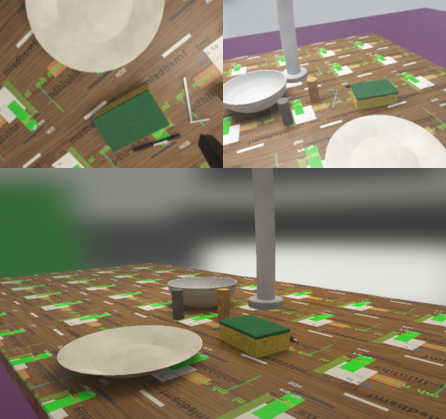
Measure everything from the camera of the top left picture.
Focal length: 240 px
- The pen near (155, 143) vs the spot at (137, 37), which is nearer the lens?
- the spot at (137, 37)
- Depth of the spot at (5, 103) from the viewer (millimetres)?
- about 461 mm
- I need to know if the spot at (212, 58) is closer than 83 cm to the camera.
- yes
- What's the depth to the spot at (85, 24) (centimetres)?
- about 40.5 cm
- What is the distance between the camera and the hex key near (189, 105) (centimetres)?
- about 43.5 cm
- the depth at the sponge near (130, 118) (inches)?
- about 16.3 in
